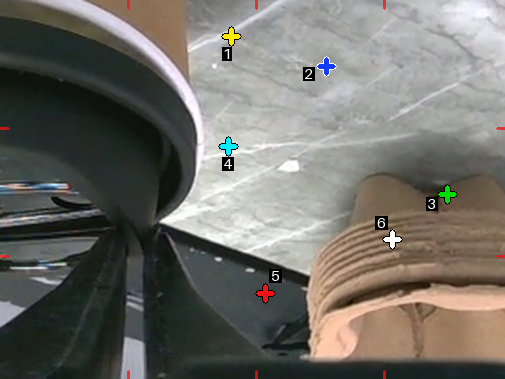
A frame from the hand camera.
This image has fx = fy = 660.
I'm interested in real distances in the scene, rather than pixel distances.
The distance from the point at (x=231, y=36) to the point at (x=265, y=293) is 190 mm.
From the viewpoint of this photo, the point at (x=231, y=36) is 248 mm away.
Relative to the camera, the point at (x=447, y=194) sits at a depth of 309 mm.
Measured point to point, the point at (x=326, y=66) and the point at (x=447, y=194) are 90 mm apart.
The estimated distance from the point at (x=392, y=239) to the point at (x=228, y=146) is 82 mm.
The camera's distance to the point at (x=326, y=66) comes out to 261 mm.
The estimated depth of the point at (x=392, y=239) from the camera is 264 mm.
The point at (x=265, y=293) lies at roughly 395 mm from the camera.
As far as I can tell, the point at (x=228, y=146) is 296 mm from the camera.
